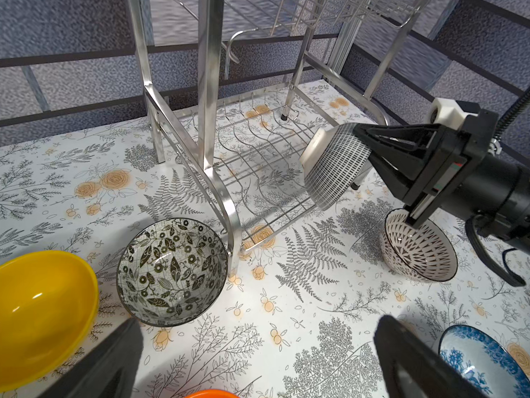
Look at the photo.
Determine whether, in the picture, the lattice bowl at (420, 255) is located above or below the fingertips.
Above.
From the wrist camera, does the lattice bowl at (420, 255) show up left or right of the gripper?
Right.
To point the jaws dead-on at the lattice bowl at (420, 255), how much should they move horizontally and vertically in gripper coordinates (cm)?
Right 27.8 centimeters, down 18.7 centimeters.
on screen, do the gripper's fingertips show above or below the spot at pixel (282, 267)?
Below.
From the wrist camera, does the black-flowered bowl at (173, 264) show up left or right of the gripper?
Left.
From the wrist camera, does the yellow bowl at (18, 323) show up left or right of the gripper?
Left.
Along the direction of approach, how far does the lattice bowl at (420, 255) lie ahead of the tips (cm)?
25.5 centimeters.
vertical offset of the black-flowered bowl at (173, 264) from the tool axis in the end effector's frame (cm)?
Down 13.7 centimeters.
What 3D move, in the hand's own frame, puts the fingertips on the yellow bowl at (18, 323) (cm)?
Left 24.0 centimeters, down 13.3 centimeters, forward 9.7 centimeters.
